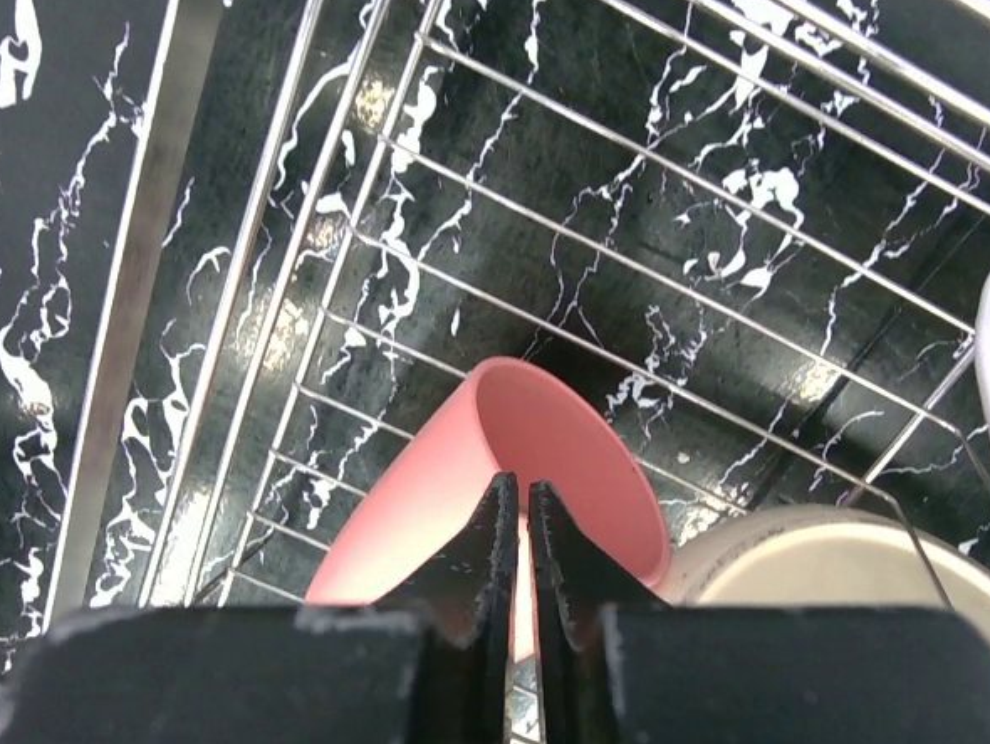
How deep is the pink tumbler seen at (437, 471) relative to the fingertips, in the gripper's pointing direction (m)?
Around 0.02 meters.
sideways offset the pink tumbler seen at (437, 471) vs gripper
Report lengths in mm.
23 millimeters to the left.
